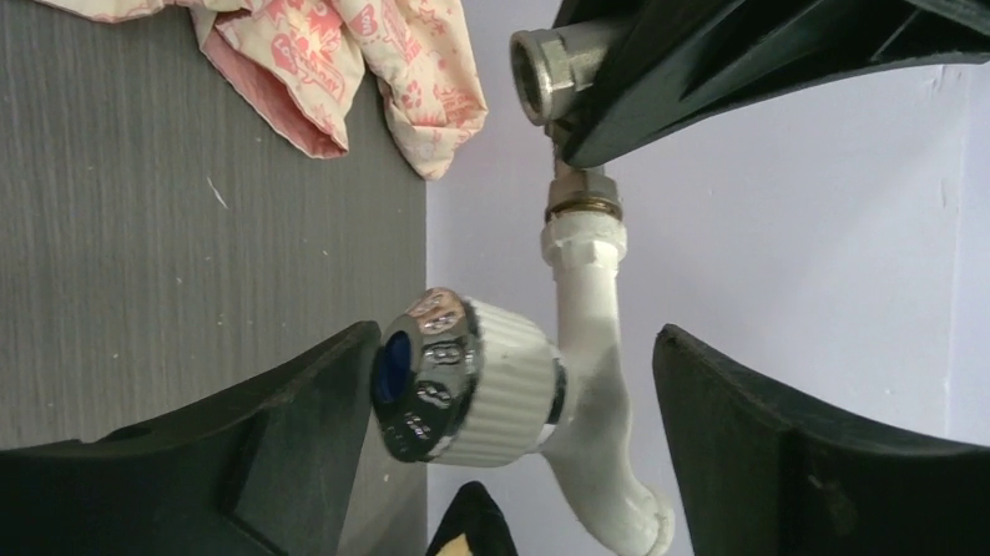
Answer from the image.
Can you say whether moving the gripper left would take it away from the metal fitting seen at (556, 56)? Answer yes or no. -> yes
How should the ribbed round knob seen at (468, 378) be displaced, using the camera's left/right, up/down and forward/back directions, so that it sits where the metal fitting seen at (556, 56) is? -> right 0.02 metres, up 0.08 metres and forward 0.03 metres
